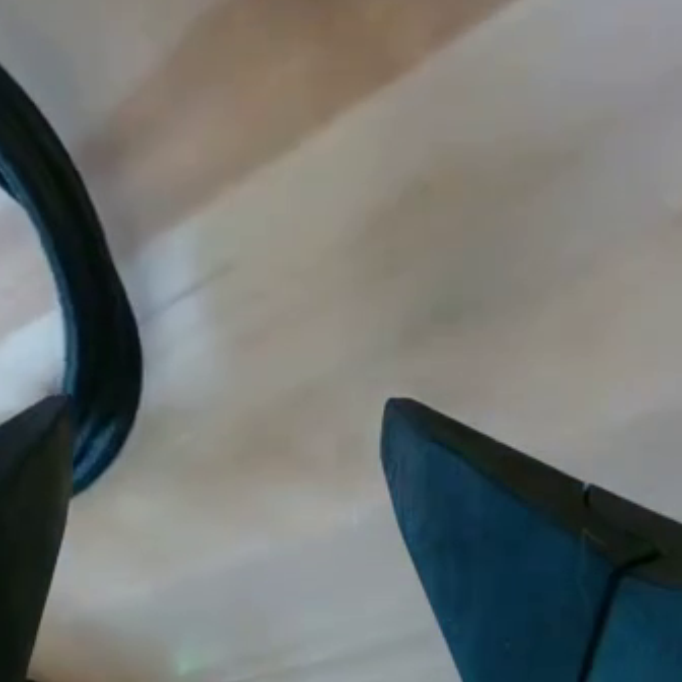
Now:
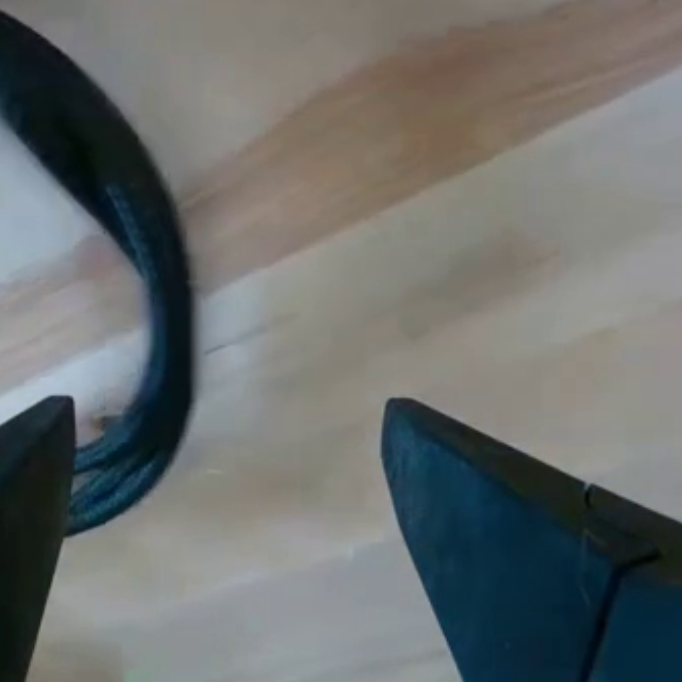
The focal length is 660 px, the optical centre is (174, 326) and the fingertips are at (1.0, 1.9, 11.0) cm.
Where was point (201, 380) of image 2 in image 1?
[148, 349]
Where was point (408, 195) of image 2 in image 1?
[332, 119]
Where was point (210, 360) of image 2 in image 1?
[153, 324]
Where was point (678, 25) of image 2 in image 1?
out of view
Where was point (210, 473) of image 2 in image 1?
[182, 440]
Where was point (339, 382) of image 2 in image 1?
[304, 335]
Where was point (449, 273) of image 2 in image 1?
[397, 202]
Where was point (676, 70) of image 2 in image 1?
out of view
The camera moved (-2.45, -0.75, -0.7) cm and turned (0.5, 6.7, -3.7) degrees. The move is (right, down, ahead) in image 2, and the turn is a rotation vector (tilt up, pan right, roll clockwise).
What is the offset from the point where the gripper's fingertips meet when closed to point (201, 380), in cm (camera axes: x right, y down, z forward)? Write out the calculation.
Match in image 1: (148, 349)
Lens distortion: small
Corrected for the turn = (148, 349) rotated by (-0.5, -6.7, 3.7) degrees = (68, 351)
Parallax in x = 68 - 201 = -133 px
Pixels from centre = 68 - 174 = -106 px
Depth = (focal length * move right - pixels from centre * move ahead) / parallax = (660 * (-2.45) - (-106) * (-0.7)) / (-133) = (-1617 - 74.2) / (-133) = -1691.2 / (-133) = 12.7 cm
Right of the camera = (x - centre x) * depth / focal length = (201 - 174) * 12.7 / 660 = 0.5 cm
Down from the camera = (y - centre y) * depth / focal length = (380 - 326) * 12.7 / 660 = 1.0 cm
Offset = (right, down, depth) - fingertips = (0.5, 1.0, 12.7) - (1.0, 1.9, 11.0) = (-0.5, -0.9, 1.7) cm
Between the fingers? no
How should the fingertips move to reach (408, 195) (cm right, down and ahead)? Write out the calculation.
Match in image 1: (332, 119)
Lens distortion: small
Corrected for the turn = (332, 119) rotated by (-0.5, -6.7, 3.7) degrees = (264, 138)
Parallax in x = 264 - 408 = -144 px
Pixels from centre = 264 - 174 = 90 px
Depth = (focal length * move right - pixels from centre * move ahead) / parallax = (660 * (-2.45) - 90 * (-0.7)) / (-144) = (-1617 - (-63)) / (-144) = -1554 / (-144) = 10.8 cm
Right of the camera = (x - centre x) * depth / focal length = (408 - 174) * 10.8 / 660 = 3.8 cm
Down from the camera = (y - centre y) * depth / focal length = (195 - 326) * 10.8 / 660 = -2.1 cm
Offset = (right, down, depth) - fingertips = (3.8, -2.1, 10.8) - (1.0, 1.9, 11.0) = (2.8, -4.0, -0.2) cm
Between the fingers? no
